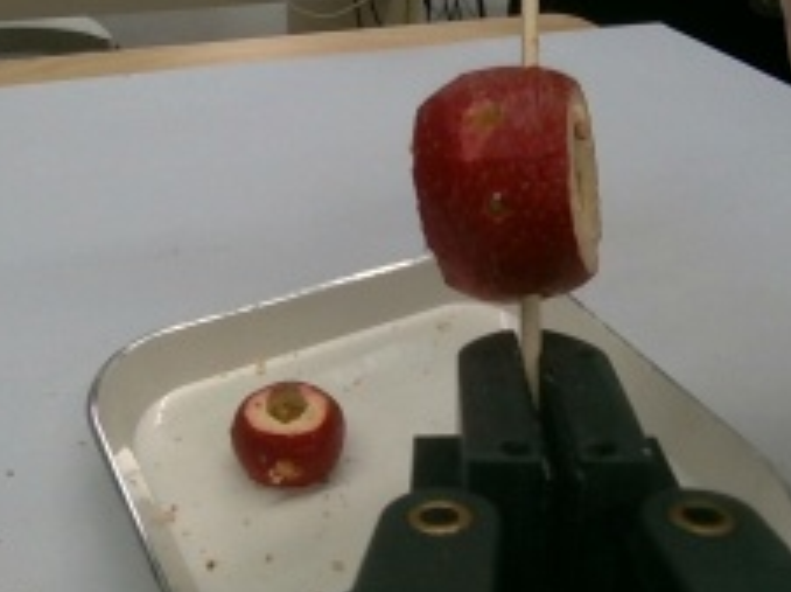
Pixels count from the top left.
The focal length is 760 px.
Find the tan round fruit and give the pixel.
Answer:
I can't tell, because I don't see any tan round fruit.
